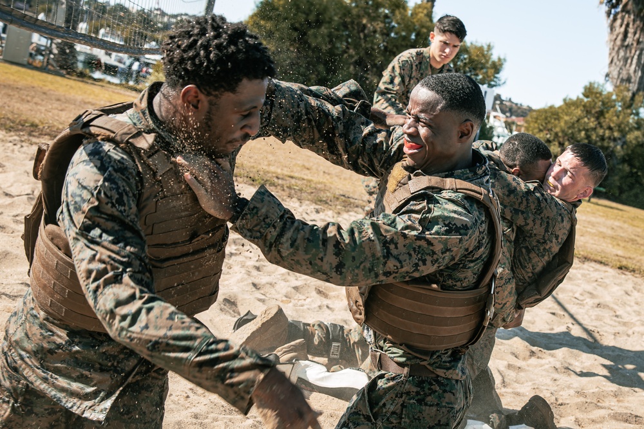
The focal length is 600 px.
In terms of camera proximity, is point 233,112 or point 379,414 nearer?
point 233,112

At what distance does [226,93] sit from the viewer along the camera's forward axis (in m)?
2.33

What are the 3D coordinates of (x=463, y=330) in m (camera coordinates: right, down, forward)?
(0.68, 0.56, 2.90)

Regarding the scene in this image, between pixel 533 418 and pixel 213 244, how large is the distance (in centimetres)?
297

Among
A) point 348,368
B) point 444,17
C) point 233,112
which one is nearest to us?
point 233,112

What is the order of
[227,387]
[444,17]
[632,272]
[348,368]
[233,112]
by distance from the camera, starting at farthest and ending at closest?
[632,272]
[444,17]
[348,368]
[233,112]
[227,387]

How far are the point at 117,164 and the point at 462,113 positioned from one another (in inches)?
63.5

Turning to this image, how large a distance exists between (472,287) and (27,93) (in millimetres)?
12177

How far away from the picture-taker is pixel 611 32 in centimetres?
2409

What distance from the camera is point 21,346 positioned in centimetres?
249

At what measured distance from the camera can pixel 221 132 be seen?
2396 mm

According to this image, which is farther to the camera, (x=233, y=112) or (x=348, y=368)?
(x=348, y=368)

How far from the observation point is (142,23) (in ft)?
19.8

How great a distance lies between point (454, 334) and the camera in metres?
2.88

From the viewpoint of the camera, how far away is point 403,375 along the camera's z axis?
289 centimetres

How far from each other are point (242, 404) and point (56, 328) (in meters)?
0.96

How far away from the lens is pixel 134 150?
2.26 m

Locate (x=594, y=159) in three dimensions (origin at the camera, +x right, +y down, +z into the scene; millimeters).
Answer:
(1919, -385, 4227)

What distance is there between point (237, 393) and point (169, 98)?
3.90 feet

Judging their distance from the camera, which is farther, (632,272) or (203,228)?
(632,272)

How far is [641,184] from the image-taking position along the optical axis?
23.5 meters

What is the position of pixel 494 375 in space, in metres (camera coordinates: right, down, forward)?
(1.53, 1.43, 5.33)

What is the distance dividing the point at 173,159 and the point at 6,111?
888 cm
